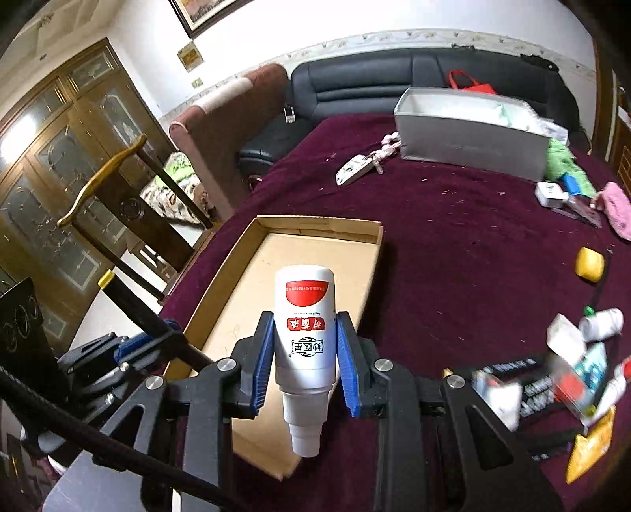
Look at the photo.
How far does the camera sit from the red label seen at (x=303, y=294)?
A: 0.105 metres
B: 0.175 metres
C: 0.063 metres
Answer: A
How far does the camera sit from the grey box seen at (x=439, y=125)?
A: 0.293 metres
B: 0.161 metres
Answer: A
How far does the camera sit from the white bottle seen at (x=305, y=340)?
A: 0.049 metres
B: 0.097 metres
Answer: B
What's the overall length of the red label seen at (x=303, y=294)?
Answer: 0.017 metres
